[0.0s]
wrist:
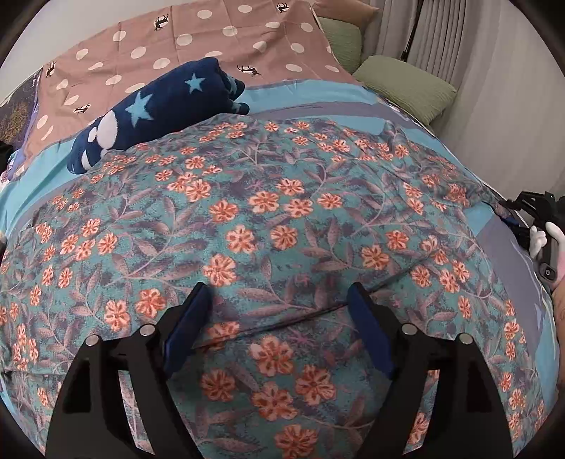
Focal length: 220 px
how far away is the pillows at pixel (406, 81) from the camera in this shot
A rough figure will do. Its depth is about 71 cm.
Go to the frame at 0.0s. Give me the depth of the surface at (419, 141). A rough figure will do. It's roughly 31 cm from the lens.
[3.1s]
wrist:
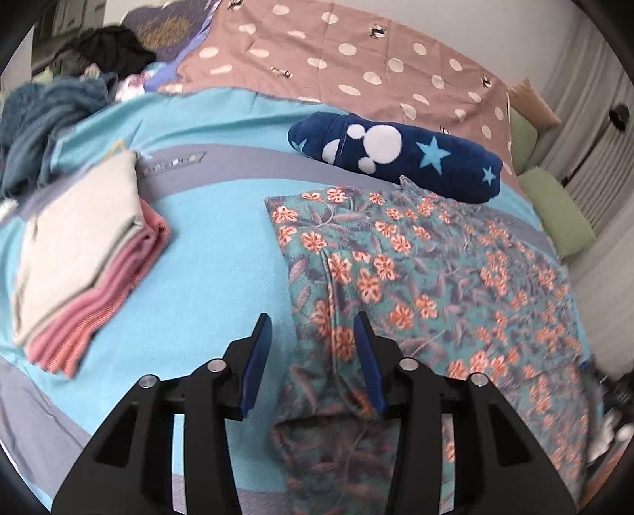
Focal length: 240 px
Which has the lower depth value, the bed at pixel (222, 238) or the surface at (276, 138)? The bed at pixel (222, 238), it seems.
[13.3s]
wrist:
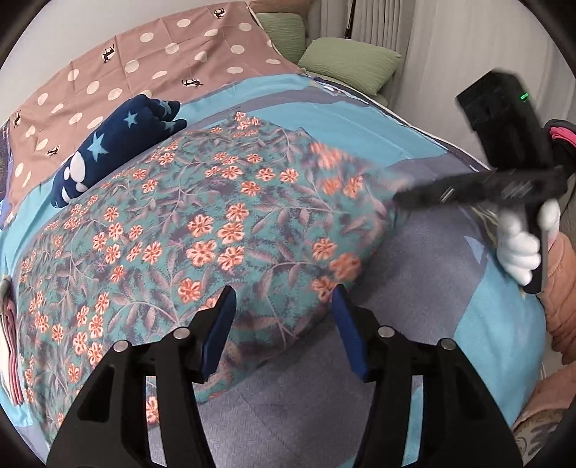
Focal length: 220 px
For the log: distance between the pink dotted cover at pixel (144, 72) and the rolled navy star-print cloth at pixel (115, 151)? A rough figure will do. They're about 69 cm apart.
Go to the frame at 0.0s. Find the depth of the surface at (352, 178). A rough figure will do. The depth is 18 cm.
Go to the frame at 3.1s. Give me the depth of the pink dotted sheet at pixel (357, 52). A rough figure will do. Close to 66 cm.
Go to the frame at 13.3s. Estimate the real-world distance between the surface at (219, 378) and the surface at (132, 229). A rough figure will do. That's roughly 15 cm.
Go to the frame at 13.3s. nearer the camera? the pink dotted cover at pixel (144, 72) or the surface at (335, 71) the pink dotted cover at pixel (144, 72)
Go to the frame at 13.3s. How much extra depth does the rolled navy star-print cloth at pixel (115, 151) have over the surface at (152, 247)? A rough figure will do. The rolled navy star-print cloth at pixel (115, 151) is 13 cm farther back.
